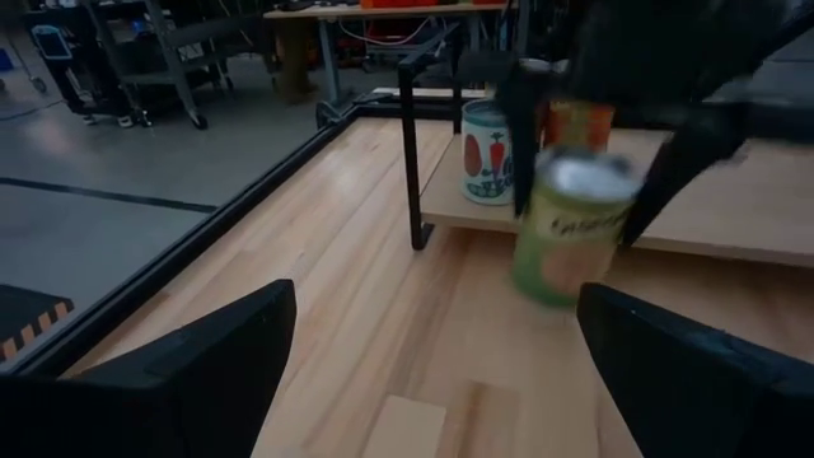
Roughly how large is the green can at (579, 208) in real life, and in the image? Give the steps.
Actual span ≈ 9.9 cm
Edges: (554, 304), (594, 154)
Span in the image = √((594 − 554)² + (304 − 154)²) = 155 px
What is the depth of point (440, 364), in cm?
30.3
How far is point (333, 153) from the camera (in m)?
0.639
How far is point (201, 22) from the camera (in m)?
3.360
